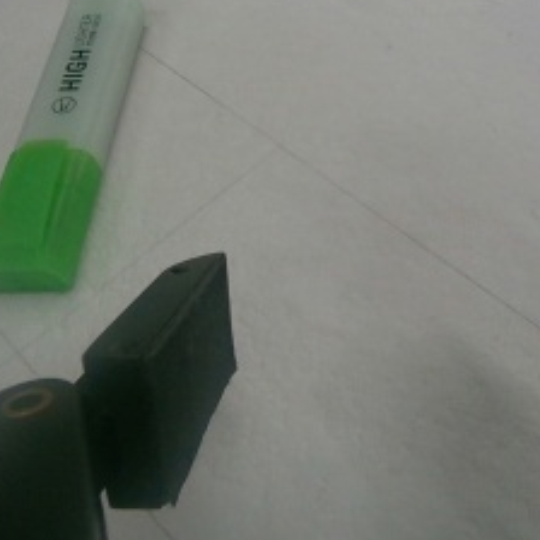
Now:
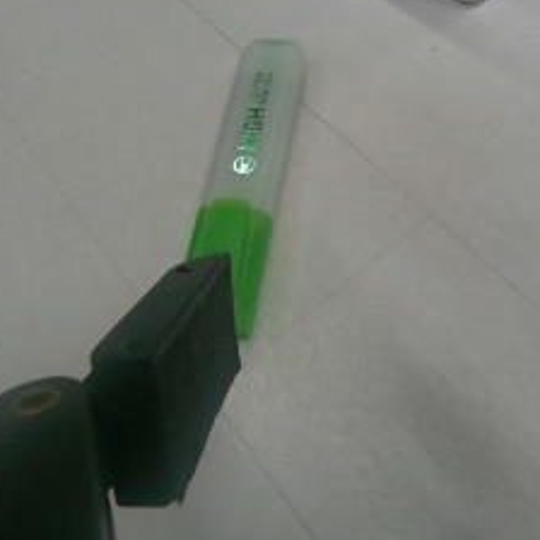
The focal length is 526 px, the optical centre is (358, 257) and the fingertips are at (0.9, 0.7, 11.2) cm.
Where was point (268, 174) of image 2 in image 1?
[94, 116]
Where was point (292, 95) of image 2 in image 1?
[127, 39]
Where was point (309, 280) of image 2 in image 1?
[144, 223]
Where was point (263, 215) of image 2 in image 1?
[87, 157]
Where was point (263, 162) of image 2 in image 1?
[88, 103]
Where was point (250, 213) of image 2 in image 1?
[67, 153]
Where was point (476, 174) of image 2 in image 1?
[329, 103]
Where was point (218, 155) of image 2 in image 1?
[35, 97]
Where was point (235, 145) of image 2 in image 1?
[54, 87]
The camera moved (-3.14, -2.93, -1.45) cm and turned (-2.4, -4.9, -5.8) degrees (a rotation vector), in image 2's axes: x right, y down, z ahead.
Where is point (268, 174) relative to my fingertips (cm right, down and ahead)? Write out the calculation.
Match in image 1: (94, 116)
Lens distortion: small
Corrected for the turn = (94, 116) rotated by (2.4, 4.9, 5.8) degrees = (161, 75)
Disparity in x = 161 - 268 = -107 px
Pixels from centre = 161 - 358 = -197 px
Depth = (focal length * move right - pixels from centre * move ahead) / disparity = (526 * (-3.14) - (-197) * (-1.45)) / (-107) = (-1651.64 - 285.65) / (-107) = -1937.29 / (-107) = 18.1 cm
Right of the camera = (x - centre x) * depth / focal length = (268 - 358) * 18.1 / 526 = -3.1 cm
Down from the camera = (y - centre y) * depth / focal length = (174 - 257) * 18.1 / 526 = -2.9 cm
Offset = (right, down, depth) - fingertips = (-3.1, -2.9, 18.1) - (0.9, 0.7, 11.2) = (-4.0, -3.6, 6.9) cm
Is that point where the fingertips would close? no
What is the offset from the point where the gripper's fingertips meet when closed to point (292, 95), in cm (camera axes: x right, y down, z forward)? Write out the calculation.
Match in image 1: (127, 39)
Lens distortion: small
Corrected for the turn = (127, 39) rotated by (2.4, 4.9, 5.8) degrees = (199, 0)
Disparity in y = 0 - 95 = -95 px
Pixels from centre = 0 - 257 = -257 px
Depth = (focal length * move down - pixels from centre * move ahead) / disparity = (526 * (-2.93) - (-257) * (-1.45)) / (-95) = (-1541.18 - 372.65) / (-95) = -1913.83 / (-95) = 20.1 cm
Right of the camera = (x - centre x) * depth / focal length = (292 - 358) * 20.1 / 526 = -2.5 cm
Down from the camera = (y - centre y) * depth / focal length = (95 - 257) * 20.1 / 526 = -6.2 cm
Offset = (right, down, depth) - fingertips = (-2.5, -6.2, 20.1) - (0.9, 0.7, 11.2) = (-3.4, -6.9, 8.9) cm
Is that point where the fingertips would close? no
